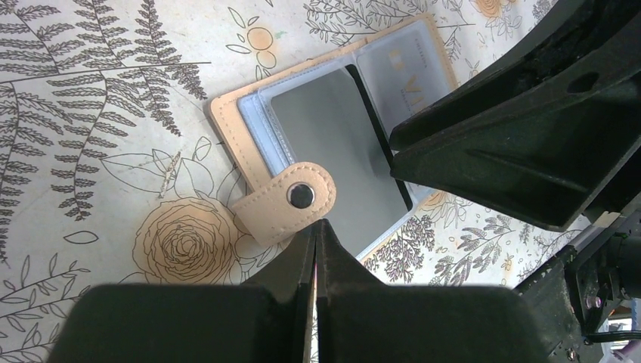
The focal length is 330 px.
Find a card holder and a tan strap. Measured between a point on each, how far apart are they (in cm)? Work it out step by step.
Card holder: pixel (270, 122), depth: about 13.9 cm
Tan strap: pixel (272, 219), depth: about 12.2 cm
Offset across the image: about 4.0 cm
Depth offset = 13.9 - 12.2 = 1.7 cm
Distance = sqrt(offset across the image^2 + depth offset^2) = sqrt(4.0^2 + 1.7^2) = 4.3 cm
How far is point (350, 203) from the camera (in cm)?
16.3
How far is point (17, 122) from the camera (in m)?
0.105
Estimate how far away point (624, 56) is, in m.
0.106
